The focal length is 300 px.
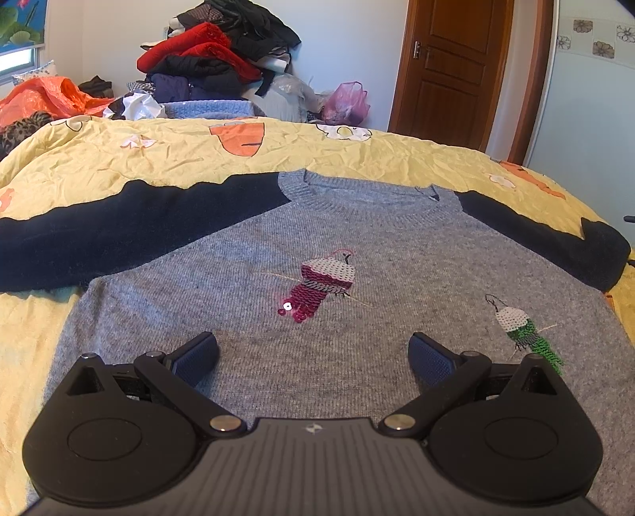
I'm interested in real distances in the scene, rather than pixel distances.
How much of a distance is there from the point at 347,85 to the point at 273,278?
6.091 feet

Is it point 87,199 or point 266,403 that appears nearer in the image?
point 266,403

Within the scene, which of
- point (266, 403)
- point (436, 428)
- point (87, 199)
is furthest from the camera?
point (87, 199)

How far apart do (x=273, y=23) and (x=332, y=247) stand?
202.8cm

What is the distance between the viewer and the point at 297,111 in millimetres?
1557

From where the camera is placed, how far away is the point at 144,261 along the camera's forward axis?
0.175 meters

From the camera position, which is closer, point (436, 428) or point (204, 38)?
point (436, 428)

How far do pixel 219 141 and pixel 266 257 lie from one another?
0.276m

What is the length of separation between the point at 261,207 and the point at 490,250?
213mm

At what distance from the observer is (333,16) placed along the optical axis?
1.552m

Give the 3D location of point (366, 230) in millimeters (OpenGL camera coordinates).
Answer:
(45, 28, -244)

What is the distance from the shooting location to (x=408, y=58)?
1.709 metres

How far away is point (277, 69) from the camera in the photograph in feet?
4.820

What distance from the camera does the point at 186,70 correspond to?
112.7 cm

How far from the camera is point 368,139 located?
1.490 feet

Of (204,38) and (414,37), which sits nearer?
(204,38)

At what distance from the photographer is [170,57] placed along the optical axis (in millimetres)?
1119

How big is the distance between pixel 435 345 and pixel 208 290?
0.127 m

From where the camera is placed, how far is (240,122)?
0.492 metres

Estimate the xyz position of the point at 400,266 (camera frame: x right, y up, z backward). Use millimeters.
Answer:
(63, -2, -208)

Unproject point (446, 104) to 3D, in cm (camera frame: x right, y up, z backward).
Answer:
(104.6, 125.3, -191.6)

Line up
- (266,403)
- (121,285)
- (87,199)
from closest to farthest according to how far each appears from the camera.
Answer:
1. (266,403)
2. (121,285)
3. (87,199)

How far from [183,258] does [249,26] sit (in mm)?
1789
